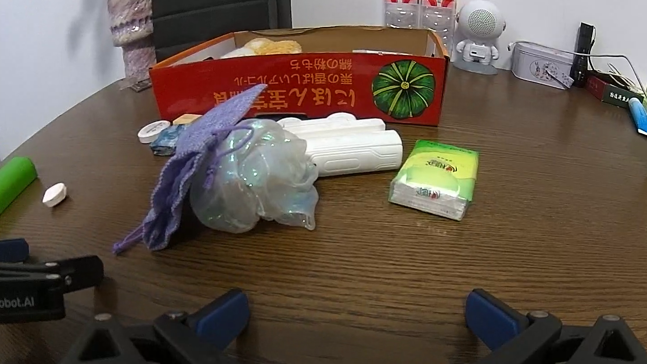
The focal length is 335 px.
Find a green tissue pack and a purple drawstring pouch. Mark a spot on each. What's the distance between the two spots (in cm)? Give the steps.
Green tissue pack: at (435, 179), depth ≈ 20.6 cm
Purple drawstring pouch: at (192, 170), depth ≈ 14.7 cm
Offset in the image plane ≈ 12.9 cm
Depth offset = 20.6 − 14.7 = 5.9 cm
Distance = √(offset in the image plane² + depth offset²) = √(12.9² + 5.9²) = 14.2 cm
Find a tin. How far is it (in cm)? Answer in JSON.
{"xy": [542, 65], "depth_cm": 48.2}
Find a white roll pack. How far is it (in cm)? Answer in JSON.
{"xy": [353, 152], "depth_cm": 22.9}
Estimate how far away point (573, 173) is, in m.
0.258
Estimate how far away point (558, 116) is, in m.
0.372
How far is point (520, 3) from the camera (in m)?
0.482
